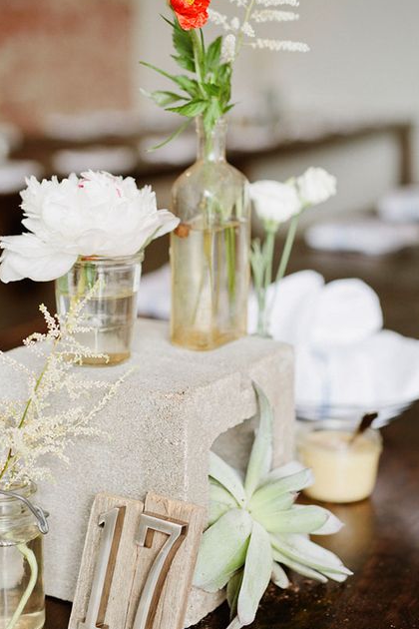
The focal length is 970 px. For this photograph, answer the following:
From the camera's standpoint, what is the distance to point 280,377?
1089 mm

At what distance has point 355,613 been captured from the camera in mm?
1030

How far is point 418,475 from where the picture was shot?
138 cm

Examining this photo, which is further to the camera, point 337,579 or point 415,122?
point 415,122

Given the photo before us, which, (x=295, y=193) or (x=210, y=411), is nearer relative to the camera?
(x=210, y=411)

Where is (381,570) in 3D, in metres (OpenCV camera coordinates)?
(0.20, 0.29, 1.12)

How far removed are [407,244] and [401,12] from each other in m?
4.84

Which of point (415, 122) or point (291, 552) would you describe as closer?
point (291, 552)

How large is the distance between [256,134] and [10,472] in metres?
4.65

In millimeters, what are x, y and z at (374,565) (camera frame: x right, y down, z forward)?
(190, 289, 1134)

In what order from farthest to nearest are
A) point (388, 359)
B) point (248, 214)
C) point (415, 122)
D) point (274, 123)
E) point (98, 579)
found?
point (415, 122) > point (274, 123) > point (388, 359) > point (248, 214) > point (98, 579)

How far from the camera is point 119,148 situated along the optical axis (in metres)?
4.74

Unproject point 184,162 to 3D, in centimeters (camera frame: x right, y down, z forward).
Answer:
(-11, -66, 421)

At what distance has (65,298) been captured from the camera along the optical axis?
98 cm

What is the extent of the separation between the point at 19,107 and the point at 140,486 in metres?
6.49

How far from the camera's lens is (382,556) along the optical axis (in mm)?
1155

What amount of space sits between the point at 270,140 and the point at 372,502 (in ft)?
13.4

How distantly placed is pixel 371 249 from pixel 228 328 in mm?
1837

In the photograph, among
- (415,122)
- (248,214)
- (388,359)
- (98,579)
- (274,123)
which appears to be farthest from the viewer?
(415,122)

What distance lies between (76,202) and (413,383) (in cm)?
68

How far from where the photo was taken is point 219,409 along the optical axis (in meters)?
0.97

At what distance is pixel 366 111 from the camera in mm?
7519

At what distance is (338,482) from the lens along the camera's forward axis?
1.27m
